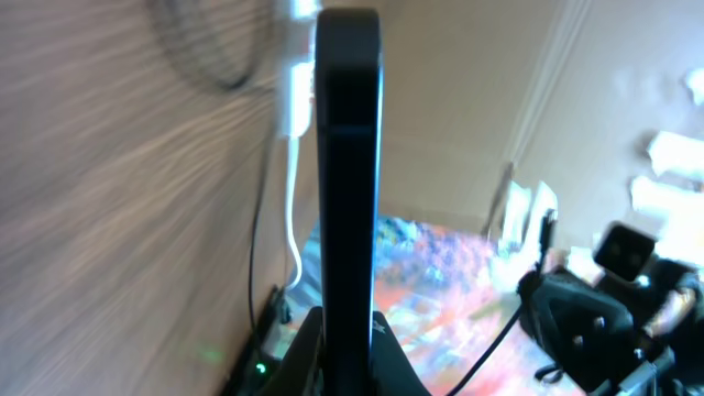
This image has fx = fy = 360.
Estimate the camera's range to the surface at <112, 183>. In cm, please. 21.1 centimetres
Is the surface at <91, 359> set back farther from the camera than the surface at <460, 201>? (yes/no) No
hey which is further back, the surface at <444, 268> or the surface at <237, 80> The surface at <444, 268>
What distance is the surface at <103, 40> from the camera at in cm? 18.5 centimetres
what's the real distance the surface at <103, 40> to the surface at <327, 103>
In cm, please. 19.6 centimetres
